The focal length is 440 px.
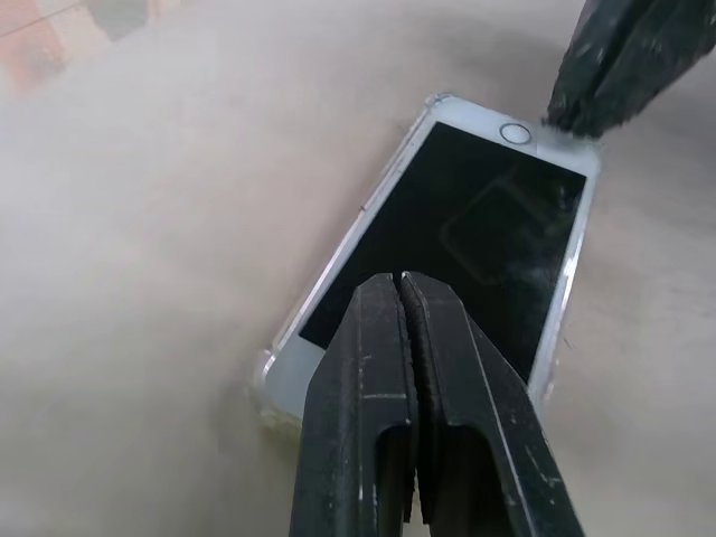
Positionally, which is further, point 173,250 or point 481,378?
point 173,250

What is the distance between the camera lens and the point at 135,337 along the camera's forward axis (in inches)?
4.38

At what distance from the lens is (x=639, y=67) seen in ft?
0.397

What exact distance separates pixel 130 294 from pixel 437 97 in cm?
12.1

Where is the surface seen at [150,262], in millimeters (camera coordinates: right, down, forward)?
(-59, -2, 126)

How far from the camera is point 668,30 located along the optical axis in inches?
4.49

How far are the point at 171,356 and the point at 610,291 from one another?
0.409ft

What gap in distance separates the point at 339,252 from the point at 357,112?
2.84 inches

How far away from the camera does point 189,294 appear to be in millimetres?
120

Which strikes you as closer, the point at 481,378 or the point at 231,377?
the point at 481,378

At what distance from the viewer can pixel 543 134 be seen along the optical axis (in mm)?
151

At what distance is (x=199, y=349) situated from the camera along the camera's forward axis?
110 mm

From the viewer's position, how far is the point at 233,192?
0.473ft

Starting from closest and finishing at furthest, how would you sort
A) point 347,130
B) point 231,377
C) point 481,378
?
point 481,378, point 231,377, point 347,130

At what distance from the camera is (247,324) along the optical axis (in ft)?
0.379

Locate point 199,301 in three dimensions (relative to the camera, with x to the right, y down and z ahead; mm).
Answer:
(-43, 8, 119)

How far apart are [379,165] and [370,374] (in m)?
0.106
